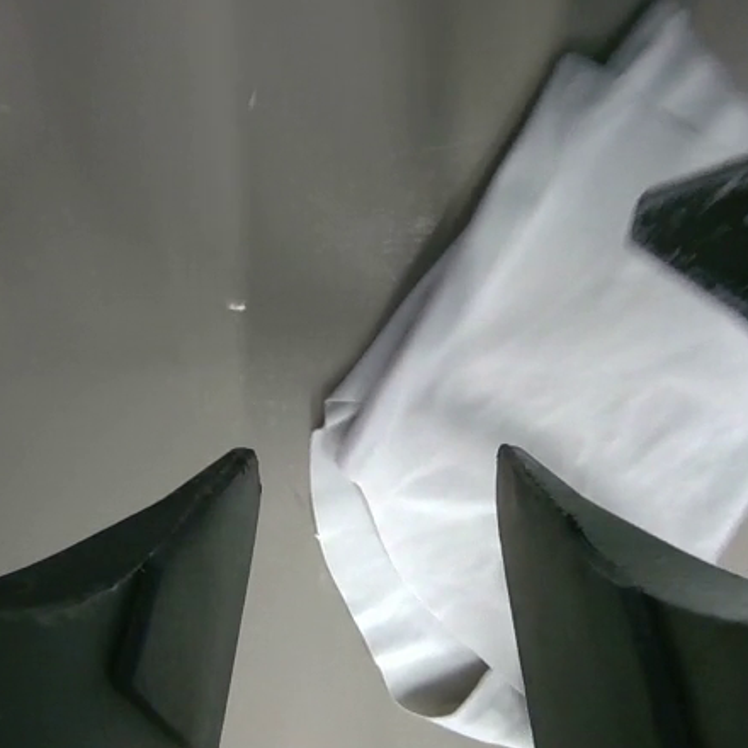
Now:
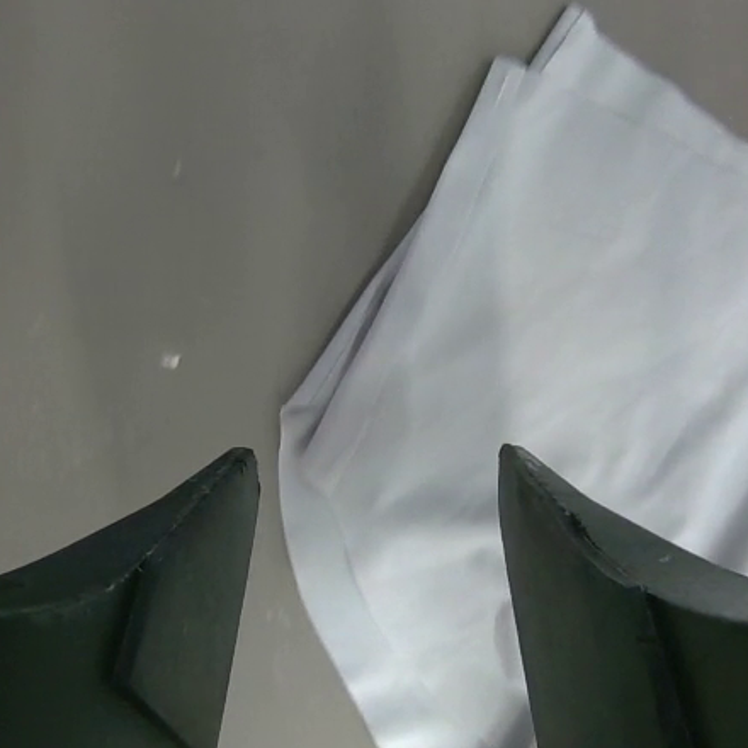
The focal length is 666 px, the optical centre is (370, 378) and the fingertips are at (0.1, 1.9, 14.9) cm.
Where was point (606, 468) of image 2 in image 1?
[598, 450]
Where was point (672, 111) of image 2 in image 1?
[734, 122]
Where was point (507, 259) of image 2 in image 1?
[547, 265]
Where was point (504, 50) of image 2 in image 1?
[577, 47]
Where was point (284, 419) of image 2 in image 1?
[327, 408]
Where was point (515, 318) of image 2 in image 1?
[544, 320]
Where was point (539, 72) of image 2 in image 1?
[618, 72]
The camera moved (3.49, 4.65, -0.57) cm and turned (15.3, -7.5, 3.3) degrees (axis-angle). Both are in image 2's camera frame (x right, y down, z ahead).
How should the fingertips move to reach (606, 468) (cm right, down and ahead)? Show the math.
Match in image 1: (598, 450)
Lens distortion: small
Corrected for the turn = (598, 450) rotated by (-15.3, 7.5, -3.3) degrees = (731, 632)
Parallax in y = 632 - 468 = 164 px
Pixels from centre = 632 - 378 = 254 px
Depth = (focal length * move down - pixels from centre * move ahead) / parallax = (666 * 4.65 - 254 * (-0.57)) / 164 = (3096.9 - (-144.78)) / 164 = 3241.68 / 164 = 19.8 cm
Right of the camera = (x - centre x) * depth / focal length = (606 - 370) * 19.8 / 666 = 7.0 cm
Down from the camera = (y - centre y) * depth / focal length = (468 - 378) * 19.8 / 666 = 2.7 cm
Offset = (right, down, depth) - fingertips = (7.0, 2.7, 19.8) - (0.1, 1.9, 14.9) = (6.9, 0.8, 4.9) cm
Would closing now pinch that exact spot? no
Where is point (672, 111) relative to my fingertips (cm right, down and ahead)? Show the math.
Match in image 1: (734, 122)
Lens distortion: small
Corrected for the turn = (734, 122) rotated by (-15.3, 7.5, -3.3) degrees = (815, 276)
Parallax in y = 276 - 111 = 165 px
Pixels from centre = 276 - 378 = -102 px
Depth = (focal length * move down - pixels from centre * move ahead) / parallax = (666 * 4.65 - (-102) * (-0.57)) / 165 = (3096.9 - 58.14) / 165 = 3038.76 / 165 = 18.4 cm
Right of the camera = (x - centre x) * depth / focal length = (672 - 370) * 18.4 / 666 = 8.3 cm
Down from the camera = (y - centre y) * depth / focal length = (111 - 378) * 18.4 / 666 = -7.4 cm
Offset = (right, down, depth) - fingertips = (8.3, -7.4, 18.4) - (0.1, 1.9, 14.9) = (8.2, -9.3, 3.5) cm
Would closing now pinch that exact spot? no
